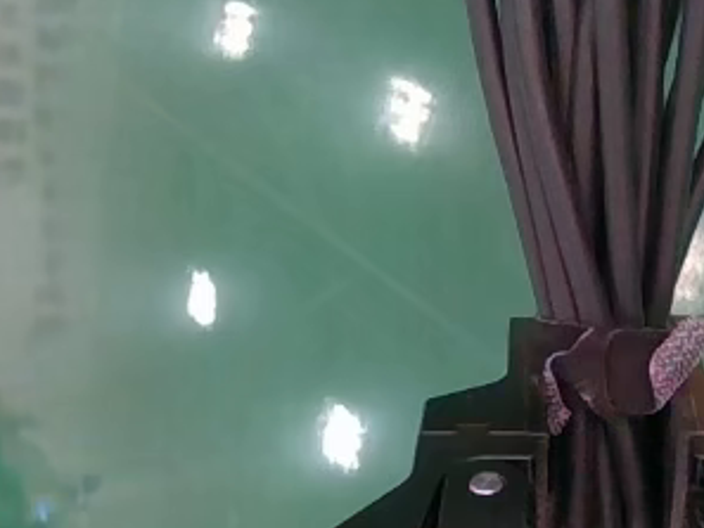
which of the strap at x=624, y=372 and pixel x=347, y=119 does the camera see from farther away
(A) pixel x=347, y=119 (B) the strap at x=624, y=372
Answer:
A
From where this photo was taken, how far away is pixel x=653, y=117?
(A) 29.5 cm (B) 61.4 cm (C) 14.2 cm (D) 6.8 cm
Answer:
C
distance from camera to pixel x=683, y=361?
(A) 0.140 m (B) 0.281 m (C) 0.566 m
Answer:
A
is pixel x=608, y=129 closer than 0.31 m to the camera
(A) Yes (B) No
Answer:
A
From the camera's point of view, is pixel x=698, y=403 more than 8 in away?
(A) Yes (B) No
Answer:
B
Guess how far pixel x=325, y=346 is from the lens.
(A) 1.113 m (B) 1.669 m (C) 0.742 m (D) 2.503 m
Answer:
C
